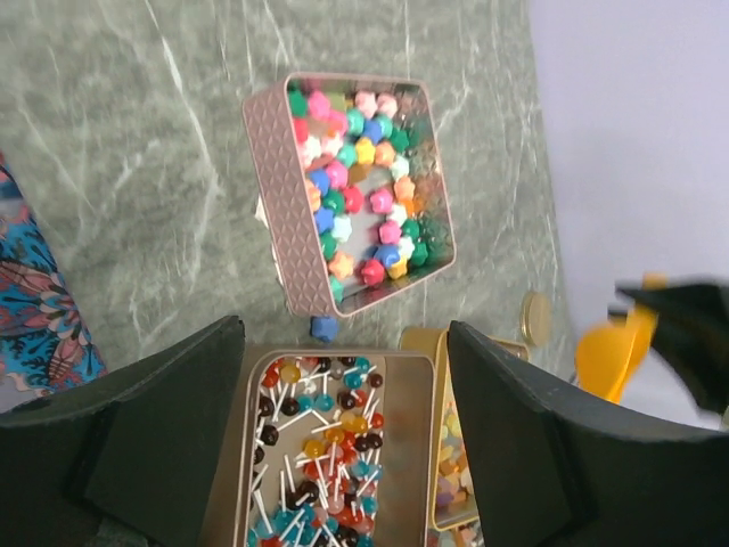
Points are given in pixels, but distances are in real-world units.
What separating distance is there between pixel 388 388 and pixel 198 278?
20.8cm

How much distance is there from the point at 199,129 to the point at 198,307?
4.65 inches

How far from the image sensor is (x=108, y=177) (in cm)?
25.4

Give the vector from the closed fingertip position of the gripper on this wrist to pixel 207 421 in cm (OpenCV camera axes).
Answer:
(-3.5, 2.1, -3.2)

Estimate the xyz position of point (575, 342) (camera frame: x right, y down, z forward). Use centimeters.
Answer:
(40.1, 12.4, 83.6)

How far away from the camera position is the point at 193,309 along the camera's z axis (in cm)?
29.0

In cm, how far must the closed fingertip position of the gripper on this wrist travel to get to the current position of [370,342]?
26.9

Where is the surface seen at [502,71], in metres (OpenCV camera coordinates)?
(0.201, -0.295, 0.636)

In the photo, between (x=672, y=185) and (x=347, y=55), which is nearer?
(x=347, y=55)

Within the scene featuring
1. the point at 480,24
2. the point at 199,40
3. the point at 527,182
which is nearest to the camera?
the point at 199,40

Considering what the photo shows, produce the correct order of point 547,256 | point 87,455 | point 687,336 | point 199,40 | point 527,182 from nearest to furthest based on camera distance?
1. point 87,455
2. point 199,40
3. point 687,336
4. point 527,182
5. point 547,256

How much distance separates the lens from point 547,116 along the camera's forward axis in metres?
0.763

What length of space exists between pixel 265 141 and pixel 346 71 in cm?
13.8

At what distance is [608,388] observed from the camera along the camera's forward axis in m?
0.333

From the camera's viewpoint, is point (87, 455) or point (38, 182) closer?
point (87, 455)

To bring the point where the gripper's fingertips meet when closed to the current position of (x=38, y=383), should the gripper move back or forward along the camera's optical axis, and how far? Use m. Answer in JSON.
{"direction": "forward", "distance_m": 0.075}

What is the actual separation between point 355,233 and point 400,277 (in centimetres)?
6.1

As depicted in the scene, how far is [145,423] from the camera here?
0.273ft

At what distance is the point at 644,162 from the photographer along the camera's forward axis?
2.325 feet

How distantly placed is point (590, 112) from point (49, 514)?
853 millimetres

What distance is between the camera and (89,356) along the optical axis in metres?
0.232

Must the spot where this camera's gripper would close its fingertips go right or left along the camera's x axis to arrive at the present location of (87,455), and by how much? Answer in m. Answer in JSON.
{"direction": "left", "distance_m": 0.035}

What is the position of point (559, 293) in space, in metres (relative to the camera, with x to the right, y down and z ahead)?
(0.346, 0.030, 0.780)

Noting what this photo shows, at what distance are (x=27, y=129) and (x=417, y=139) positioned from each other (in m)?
0.306

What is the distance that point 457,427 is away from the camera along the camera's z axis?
0.499m

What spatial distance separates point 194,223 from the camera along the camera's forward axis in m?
0.292

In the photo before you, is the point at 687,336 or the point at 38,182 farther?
the point at 687,336
